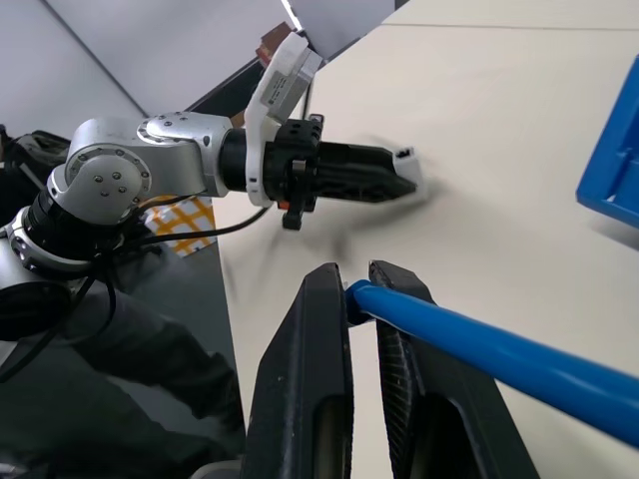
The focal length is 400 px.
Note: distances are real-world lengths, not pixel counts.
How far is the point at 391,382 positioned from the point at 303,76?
22.5 centimetres

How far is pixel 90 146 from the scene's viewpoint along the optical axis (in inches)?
9.77

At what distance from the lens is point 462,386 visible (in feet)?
0.197

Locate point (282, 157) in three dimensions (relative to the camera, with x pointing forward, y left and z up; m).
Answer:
(0.267, 0.022, 0.058)

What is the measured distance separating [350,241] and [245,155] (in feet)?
0.341

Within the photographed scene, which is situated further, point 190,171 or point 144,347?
point 144,347

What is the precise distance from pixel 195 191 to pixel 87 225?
78 mm

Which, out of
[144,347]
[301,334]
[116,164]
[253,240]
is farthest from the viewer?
[144,347]

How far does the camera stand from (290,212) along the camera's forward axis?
291mm

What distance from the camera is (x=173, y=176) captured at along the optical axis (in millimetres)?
278

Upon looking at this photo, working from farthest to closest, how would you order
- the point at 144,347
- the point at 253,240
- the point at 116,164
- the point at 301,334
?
the point at 144,347
the point at 253,240
the point at 116,164
the point at 301,334

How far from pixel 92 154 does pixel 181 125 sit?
0.062 metres

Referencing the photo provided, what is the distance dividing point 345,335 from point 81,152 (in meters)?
0.247

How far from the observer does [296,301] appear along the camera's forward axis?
77 mm

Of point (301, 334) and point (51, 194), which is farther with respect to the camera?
point (51, 194)

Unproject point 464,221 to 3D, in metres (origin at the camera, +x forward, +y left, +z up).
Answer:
(0.264, -0.100, 0.015)

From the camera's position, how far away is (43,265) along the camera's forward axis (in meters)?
0.283

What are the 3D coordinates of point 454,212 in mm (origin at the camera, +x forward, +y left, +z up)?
(275, -97, 22)

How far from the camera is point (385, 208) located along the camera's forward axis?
31.5 centimetres

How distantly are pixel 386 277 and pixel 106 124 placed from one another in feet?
0.831

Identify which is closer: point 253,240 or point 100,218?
point 100,218

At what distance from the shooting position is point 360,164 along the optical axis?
0.272 metres

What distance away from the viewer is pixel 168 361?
873mm
